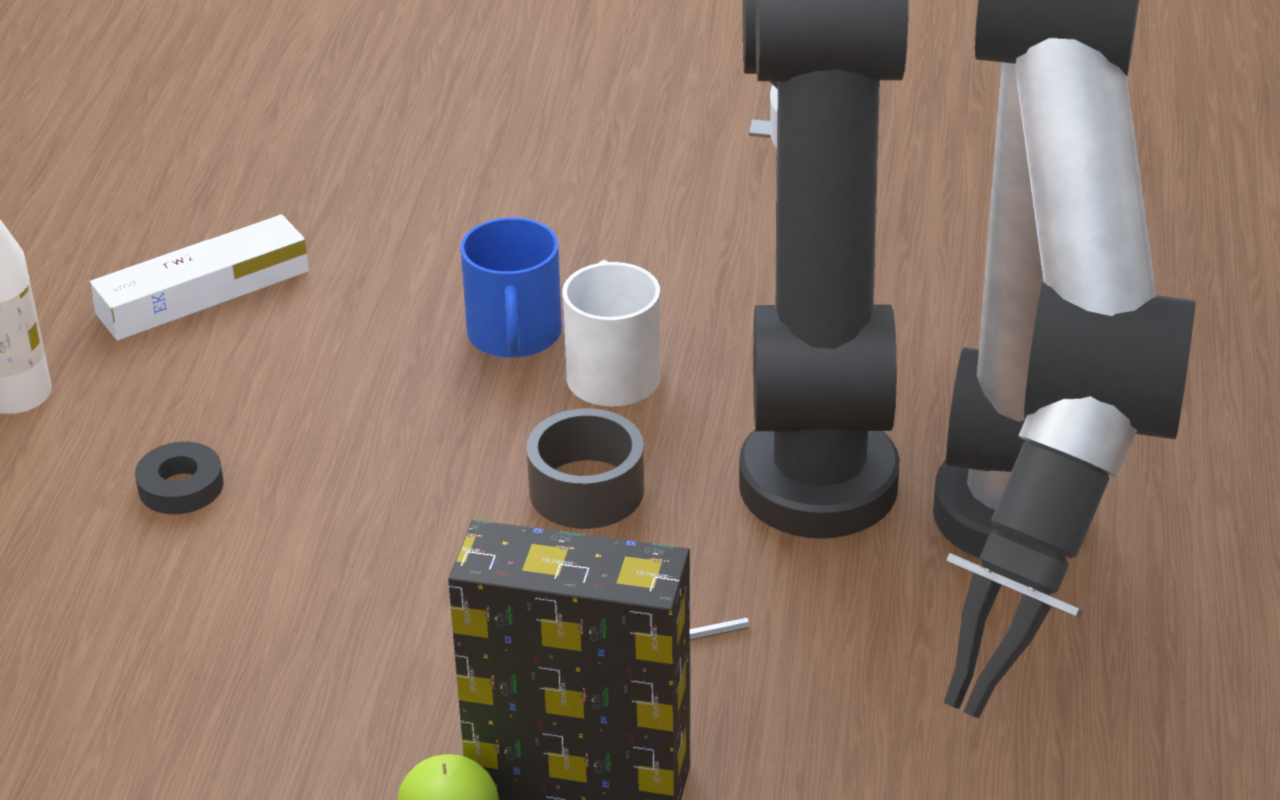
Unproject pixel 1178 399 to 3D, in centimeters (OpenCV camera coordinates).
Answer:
(34.8, 0.0, 158.6)

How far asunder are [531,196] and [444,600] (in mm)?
558

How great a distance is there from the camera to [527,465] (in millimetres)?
1978

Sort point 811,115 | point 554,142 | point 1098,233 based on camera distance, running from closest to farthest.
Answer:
point 1098,233 < point 811,115 < point 554,142

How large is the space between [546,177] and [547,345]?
0.27 m

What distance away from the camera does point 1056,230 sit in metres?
1.61

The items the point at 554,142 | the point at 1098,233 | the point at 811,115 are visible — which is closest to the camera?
the point at 1098,233

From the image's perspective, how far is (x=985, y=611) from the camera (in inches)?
64.54

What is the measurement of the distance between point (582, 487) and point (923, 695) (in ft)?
1.05

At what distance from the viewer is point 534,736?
1686 millimetres

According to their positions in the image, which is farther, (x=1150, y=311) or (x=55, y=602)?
(x=55, y=602)

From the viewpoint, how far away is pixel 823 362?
187.0cm

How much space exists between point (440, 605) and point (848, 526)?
32.7 centimetres

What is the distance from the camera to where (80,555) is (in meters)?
1.95

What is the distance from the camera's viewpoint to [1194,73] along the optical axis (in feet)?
8.17

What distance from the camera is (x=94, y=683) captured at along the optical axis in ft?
6.02

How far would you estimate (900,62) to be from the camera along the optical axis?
5.841 ft

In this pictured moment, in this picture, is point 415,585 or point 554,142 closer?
point 415,585

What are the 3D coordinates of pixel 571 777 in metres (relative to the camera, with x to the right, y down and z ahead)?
(-0.048, 0.262, 1.704)

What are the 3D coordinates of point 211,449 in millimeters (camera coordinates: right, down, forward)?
(-352, 41, 2017)

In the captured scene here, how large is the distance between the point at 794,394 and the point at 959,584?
0.20 metres

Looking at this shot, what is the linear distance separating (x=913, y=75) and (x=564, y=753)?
104.1cm
